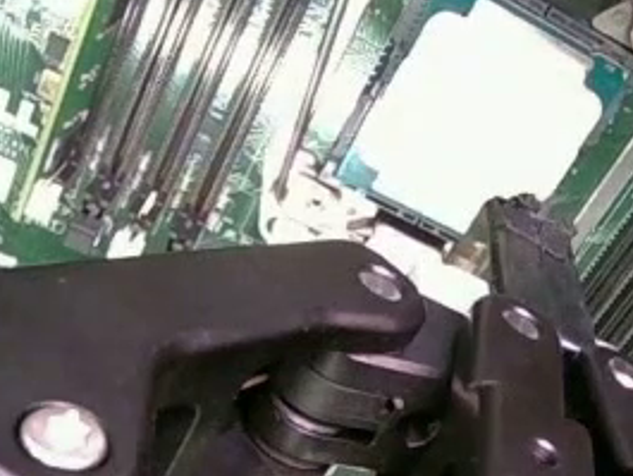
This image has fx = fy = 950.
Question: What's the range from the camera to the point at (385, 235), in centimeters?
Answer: 22.4

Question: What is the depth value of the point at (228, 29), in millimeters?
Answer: 208

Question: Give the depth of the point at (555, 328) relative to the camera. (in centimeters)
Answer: 12.3

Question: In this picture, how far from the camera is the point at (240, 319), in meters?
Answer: 0.096

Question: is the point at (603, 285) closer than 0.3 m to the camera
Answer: Yes

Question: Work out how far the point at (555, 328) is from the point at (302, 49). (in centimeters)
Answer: 10.6

